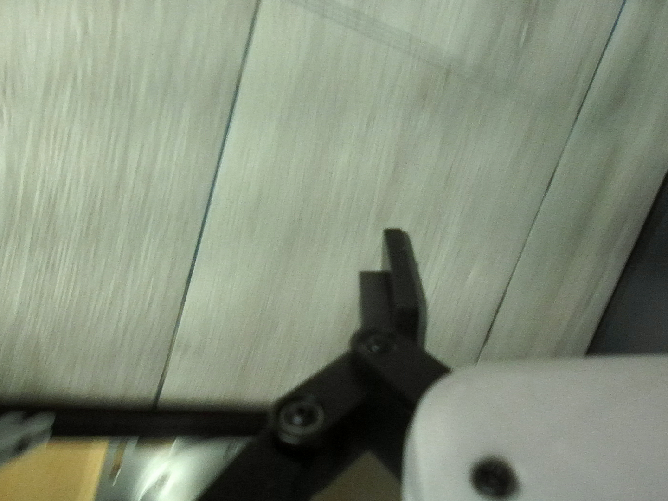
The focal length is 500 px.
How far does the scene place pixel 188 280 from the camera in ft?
1.209

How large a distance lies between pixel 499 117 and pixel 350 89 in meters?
0.137

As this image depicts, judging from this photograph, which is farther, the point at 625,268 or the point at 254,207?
the point at 625,268

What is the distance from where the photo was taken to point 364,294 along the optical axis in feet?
0.430

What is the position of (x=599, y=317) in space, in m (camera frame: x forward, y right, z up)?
(0.557, 0.300, -0.076)

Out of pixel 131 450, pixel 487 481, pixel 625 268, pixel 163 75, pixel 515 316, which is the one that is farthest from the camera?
pixel 625 268

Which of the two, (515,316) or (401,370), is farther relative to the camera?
(515,316)

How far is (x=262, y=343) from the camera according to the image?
0.409 metres

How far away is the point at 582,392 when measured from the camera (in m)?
0.077

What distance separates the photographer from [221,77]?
1.069 feet

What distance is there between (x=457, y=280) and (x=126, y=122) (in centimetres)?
30.4

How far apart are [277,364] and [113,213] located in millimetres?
178

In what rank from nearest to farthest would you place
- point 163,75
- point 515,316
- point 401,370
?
point 401,370 < point 163,75 < point 515,316

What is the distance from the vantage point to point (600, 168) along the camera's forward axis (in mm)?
476

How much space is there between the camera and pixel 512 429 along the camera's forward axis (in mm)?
73

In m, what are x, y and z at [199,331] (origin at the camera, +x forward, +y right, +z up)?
(0.384, -0.102, -0.062)

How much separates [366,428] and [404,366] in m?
0.017

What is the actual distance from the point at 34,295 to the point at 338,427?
306mm

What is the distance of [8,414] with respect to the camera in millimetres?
354

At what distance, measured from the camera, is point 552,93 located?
423 millimetres

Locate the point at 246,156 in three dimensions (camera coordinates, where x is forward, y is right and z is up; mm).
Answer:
(350, -61, 66)

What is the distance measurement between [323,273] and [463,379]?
0.326 m

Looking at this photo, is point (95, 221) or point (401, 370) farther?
point (95, 221)
